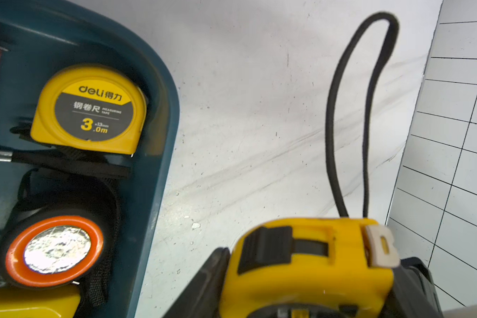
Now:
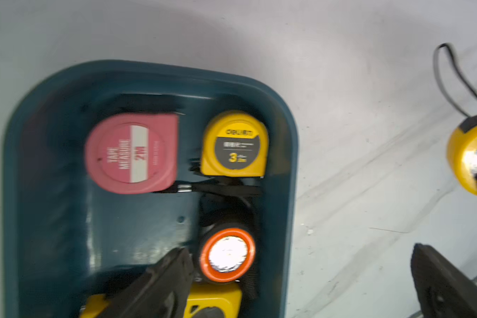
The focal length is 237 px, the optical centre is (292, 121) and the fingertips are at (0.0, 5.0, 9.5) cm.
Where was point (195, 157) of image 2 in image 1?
[27, 116]
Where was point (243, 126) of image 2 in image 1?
[108, 86]
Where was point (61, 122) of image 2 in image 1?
out of view
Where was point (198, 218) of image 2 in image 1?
[17, 200]
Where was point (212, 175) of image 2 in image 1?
[50, 143]
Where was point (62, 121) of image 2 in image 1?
out of view
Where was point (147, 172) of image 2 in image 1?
out of view
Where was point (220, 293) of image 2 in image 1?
[42, 300]
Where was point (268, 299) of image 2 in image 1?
[115, 305]
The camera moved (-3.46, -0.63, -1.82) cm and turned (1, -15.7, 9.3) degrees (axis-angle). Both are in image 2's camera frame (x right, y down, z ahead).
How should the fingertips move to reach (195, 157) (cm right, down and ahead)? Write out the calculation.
Same point in image 1: (27, 116)
Lens distortion: small
With the camera's turn undone = (27, 116) rotated by (-1, 15.7, -9.3) degrees = (143, 150)
Disparity in x = 143 - 195 = -52 px
Pixels from centre = 143 - 292 = -149 px
Depth = (focal length * move right - pixels from centre * move ahead) / disparity = (237 * (-3.46) - (-149) * (-1.82)) / (-52) = (-820.02 - 271.18) / (-52) = -1091.2 / (-52) = 21.0 cm
Right of the camera ~ -8.6 cm
Down from the camera ~ 3.0 cm
Offset = (right, down, depth) - fingertips = (-8.6, 3.0, 21.0) - (0.0, 5.0, 9.5) = (-8.6, -2.0, 11.5) cm
Is that point where the fingertips would close? no
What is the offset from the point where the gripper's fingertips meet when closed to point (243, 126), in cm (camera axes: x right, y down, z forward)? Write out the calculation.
Same point in image 1: (108, 86)
Lens distortion: small
With the camera's turn undone = (108, 86) rotated by (-1, 15.7, -9.3) degrees = (193, 116)
Disparity in x = 193 - 243 = -50 px
Pixels from centre = 193 - 292 = -99 px
Depth = (focal length * move right - pixels from centre * move ahead) / disparity = (237 * (-3.46) - (-99) * (-1.82)) / (-50) = (-820.02 - 180.18) / (-50) = -1000.2 / (-50) = 20.0 cm
Right of the camera = (x - centre x) * depth / focal length = (243 - 292) * 20.0 / 237 = -4.1 cm
Down from the camera = (y - centre y) * depth / focal length = (126 - 121) * 20.0 / 237 = 0.4 cm
Offset = (right, down, depth) - fingertips = (-4.1, 0.4, 20.0) - (0.0, 5.0, 9.5) = (-4.1, -4.6, 10.5) cm
Is that point where the fingertips would close? no
